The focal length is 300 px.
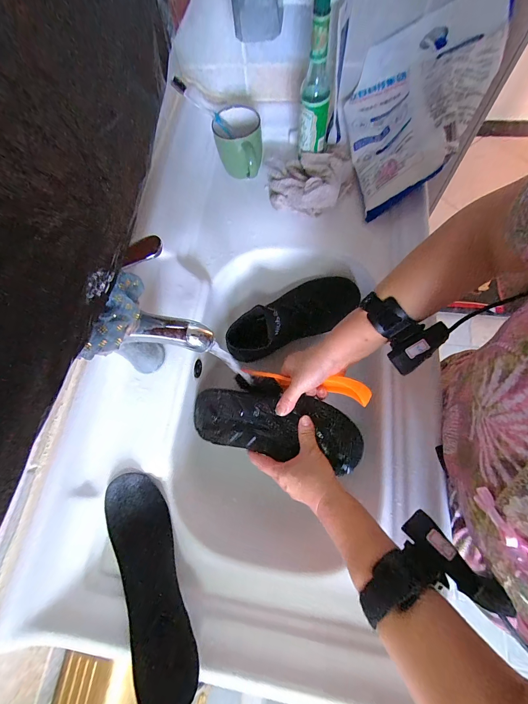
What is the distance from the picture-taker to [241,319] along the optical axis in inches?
18.98

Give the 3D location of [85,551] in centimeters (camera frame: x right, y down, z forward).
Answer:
(-21.6, 24.0, 36.1)

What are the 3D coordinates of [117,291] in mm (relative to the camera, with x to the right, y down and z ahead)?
(-132, -55, 268)

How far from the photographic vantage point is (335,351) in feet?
1.19

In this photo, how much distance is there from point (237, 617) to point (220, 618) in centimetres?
1.9

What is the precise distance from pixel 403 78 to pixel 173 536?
0.81 meters

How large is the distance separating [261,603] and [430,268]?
0.43 meters

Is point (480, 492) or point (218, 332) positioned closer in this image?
point (480, 492)

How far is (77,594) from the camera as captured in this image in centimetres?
34.1

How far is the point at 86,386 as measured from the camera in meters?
0.39

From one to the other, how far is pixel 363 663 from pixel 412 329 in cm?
35.9

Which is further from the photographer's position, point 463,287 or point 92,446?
point 92,446

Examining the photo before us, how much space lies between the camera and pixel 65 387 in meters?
0.38

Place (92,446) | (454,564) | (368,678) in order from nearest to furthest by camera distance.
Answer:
(454,564) < (368,678) < (92,446)

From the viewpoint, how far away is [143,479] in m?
0.39

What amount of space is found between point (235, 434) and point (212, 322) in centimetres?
22.1

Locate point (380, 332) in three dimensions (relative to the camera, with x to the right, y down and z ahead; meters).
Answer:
(0.137, -0.024, 0.346)

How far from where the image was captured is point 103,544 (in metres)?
0.38

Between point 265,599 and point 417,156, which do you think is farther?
point 417,156

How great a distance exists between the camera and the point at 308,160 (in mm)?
511

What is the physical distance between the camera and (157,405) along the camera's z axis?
0.44 m

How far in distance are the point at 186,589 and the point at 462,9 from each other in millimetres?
930

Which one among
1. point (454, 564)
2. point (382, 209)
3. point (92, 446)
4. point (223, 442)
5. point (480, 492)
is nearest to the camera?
point (480, 492)
